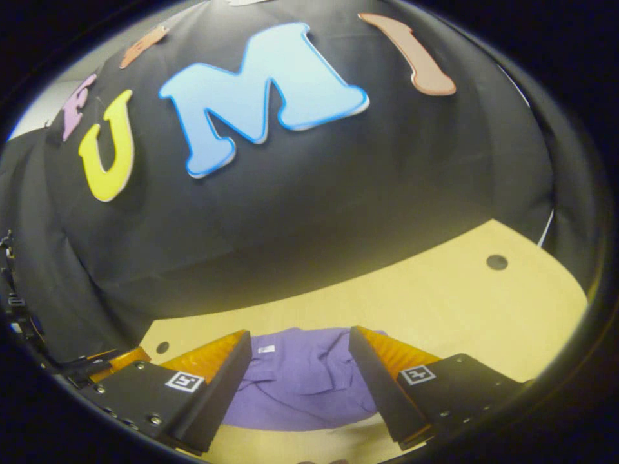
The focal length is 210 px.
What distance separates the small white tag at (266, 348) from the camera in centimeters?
It's roughly 33.7 cm from the lens.
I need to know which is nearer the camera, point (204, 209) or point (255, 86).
That would be point (255, 86).
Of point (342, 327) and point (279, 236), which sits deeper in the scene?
point (279, 236)
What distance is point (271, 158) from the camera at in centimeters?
I'd say 35.2 cm.
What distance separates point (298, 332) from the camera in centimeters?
I'd estimate 34.4 cm.
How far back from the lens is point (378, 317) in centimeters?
Roughly 34.6 cm.
